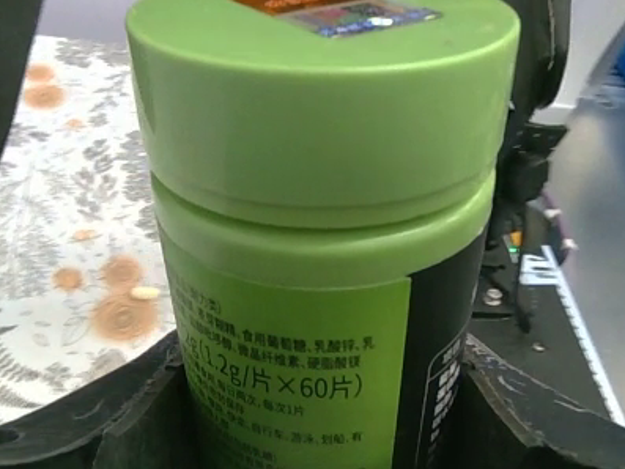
Q1. Could you check which is nearer to the camera, the point at column 296, row 240 or the point at column 11, row 71? Answer in JSON.
A1. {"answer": "point at column 296, row 240"}

Q2. Estimate how far the point at column 501, row 342 lies from the point at column 343, row 244 in the physical scene. (Unit: centimeters) Answer in JSON.
A2. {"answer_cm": 44.8}

Q3. Find the distance between the point at column 214, row 273 and the camera. (Unit: centimeters) Answer in JSON.
A3. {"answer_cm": 7.7}

Q4. How far into the scene is the point at column 449, row 230, counting from the camera (centimeters)? Answer in JSON.
A4. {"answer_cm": 7.5}

Q5. Tell me the distance from the viewpoint to the point at column 343, row 244. (Unit: centimeters) Answer in JSON.
A5. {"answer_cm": 7.0}

